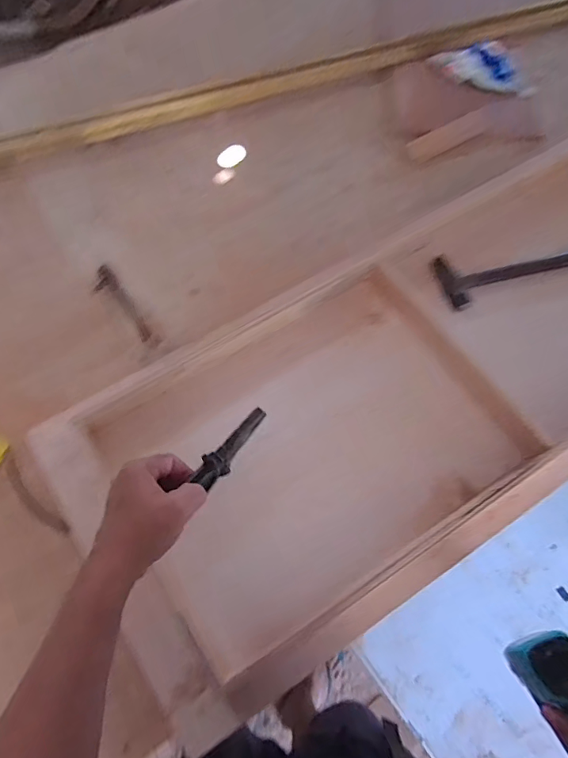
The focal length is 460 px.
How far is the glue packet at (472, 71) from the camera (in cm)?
84.9
